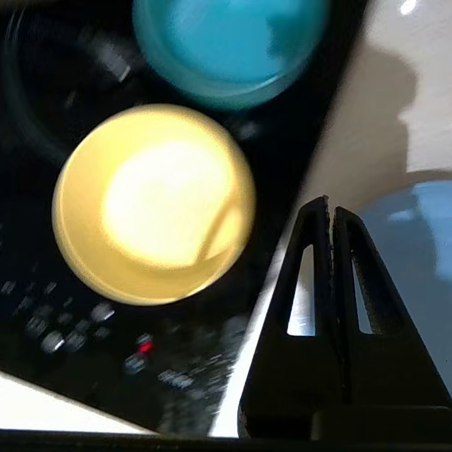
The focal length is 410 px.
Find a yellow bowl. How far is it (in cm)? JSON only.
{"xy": [152, 215], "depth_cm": 29.9}
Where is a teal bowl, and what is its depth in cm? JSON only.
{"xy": [228, 48], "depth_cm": 29.4}
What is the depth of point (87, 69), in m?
0.302
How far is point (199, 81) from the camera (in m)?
0.268
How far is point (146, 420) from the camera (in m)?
0.298
